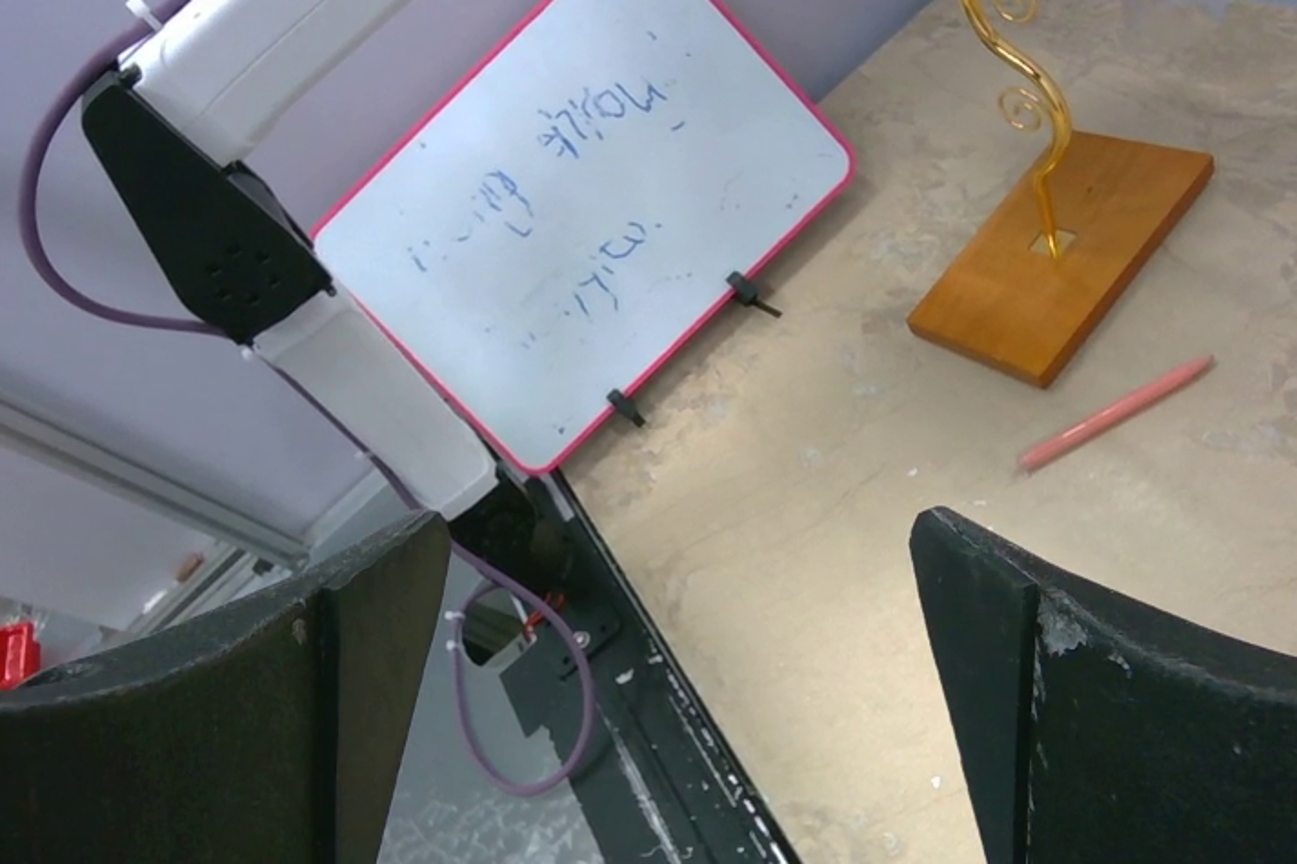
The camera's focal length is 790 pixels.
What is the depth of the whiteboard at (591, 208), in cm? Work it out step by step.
True size ≈ 29.2 cm
Edge pixels: (467, 81), (702, 322)
Size in the image = sqrt((702 - 467)^2 + (322 - 81)^2) = 337 px
Distance from the camera = focal length * true size / size in the image = 790 * 29.2 / 337 = 68.5 cm
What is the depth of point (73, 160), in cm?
61.0
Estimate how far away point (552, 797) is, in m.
0.59
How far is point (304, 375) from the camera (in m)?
0.46
